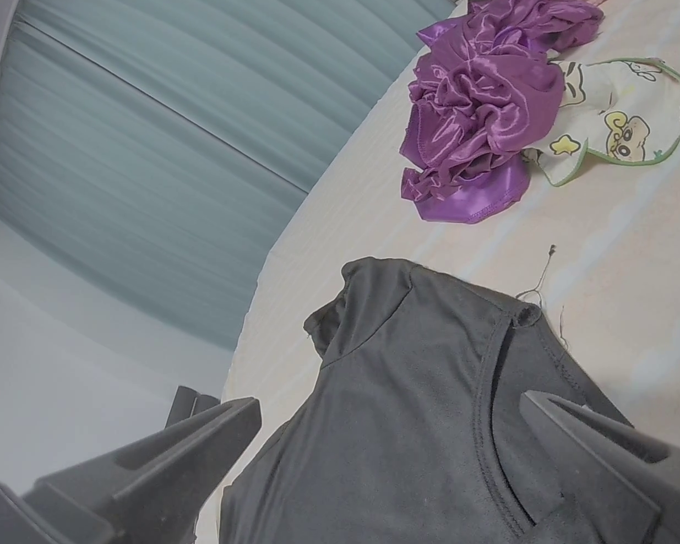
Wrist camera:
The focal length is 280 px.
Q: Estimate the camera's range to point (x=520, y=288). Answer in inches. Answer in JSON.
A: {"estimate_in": 7.0}
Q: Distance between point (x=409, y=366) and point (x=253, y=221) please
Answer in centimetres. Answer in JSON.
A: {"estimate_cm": 170.2}
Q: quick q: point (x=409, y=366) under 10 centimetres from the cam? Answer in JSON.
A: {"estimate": false}
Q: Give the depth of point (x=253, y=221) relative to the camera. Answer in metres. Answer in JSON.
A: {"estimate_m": 1.771}
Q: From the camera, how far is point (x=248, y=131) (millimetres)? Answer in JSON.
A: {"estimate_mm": 1452}
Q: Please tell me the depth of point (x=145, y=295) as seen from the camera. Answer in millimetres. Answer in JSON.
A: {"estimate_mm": 2058}
